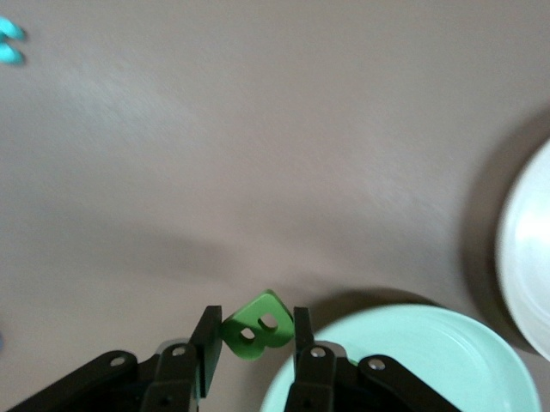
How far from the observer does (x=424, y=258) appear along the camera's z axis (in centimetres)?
24.0

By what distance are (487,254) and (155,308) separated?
9.58 inches

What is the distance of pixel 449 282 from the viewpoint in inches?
9.57

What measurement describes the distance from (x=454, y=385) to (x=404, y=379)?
0.19 metres

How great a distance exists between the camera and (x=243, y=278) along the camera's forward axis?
0.23 m

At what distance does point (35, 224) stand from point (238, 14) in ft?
0.64

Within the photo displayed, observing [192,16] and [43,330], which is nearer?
[192,16]

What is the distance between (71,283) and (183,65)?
0.549ft

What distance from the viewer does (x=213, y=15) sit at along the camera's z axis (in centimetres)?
21.3

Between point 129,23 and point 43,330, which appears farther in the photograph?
point 43,330

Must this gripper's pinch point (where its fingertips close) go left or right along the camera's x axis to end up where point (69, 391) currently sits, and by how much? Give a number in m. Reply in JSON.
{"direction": "left", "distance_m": 0.049}

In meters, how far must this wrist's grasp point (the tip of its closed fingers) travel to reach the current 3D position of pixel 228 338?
0.02

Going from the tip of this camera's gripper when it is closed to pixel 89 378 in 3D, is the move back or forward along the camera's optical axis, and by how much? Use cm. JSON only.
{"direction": "back", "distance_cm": 6.5}

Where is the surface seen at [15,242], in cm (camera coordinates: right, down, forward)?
(-17.8, 2.2, 22.4)

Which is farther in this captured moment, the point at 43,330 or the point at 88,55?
the point at 43,330

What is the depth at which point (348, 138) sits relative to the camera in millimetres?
226

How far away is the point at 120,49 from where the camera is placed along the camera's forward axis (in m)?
0.21

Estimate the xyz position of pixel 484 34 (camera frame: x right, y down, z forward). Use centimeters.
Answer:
(13.9, -11.8, 22.2)

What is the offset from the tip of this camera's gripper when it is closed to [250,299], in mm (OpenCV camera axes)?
(-9, 2, 73)

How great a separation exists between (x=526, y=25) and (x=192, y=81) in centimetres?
22.6

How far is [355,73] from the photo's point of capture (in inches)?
8.71

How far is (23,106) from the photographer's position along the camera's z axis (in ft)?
0.70

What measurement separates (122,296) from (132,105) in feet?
0.43

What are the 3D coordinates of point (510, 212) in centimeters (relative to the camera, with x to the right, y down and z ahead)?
(15.6, 0.2, 22.1)

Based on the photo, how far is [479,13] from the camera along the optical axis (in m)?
0.22
